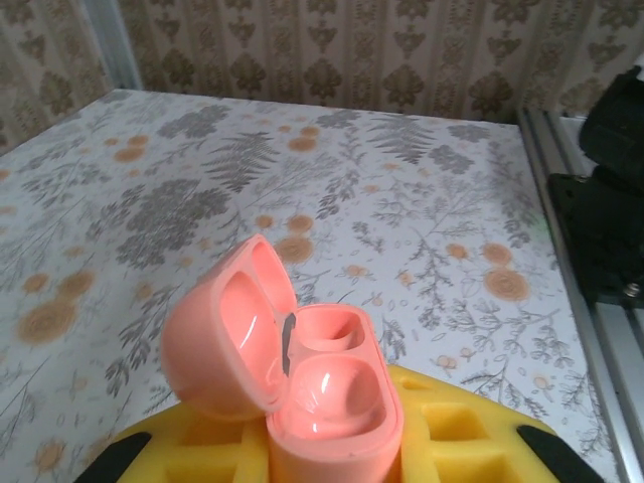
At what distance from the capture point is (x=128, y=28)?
0.713 m

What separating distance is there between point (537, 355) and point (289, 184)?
0.316 m

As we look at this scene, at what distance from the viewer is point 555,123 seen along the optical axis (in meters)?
0.598

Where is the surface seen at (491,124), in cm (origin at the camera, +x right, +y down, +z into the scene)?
(25.6, -18.1, 60.0)

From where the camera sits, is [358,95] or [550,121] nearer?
[550,121]

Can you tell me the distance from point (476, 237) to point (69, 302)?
0.390m

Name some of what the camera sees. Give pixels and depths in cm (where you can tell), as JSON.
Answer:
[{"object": "lid", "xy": [226, 332]}, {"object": "case", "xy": [332, 403], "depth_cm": 6.8}]

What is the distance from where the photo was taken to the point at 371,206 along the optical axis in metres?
0.445

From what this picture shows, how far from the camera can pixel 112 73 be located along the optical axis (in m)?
0.746

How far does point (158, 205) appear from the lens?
44.9cm

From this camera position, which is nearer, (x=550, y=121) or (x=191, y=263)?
(x=191, y=263)

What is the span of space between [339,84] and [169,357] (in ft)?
2.275

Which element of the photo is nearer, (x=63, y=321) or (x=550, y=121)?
(x=63, y=321)

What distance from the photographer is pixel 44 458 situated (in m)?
0.248

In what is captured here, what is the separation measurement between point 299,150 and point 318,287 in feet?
0.833

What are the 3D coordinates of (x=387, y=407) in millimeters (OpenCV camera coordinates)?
(10, 26, 62)

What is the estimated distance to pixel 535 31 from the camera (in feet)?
1.845

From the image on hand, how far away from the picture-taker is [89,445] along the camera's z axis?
0.254 meters
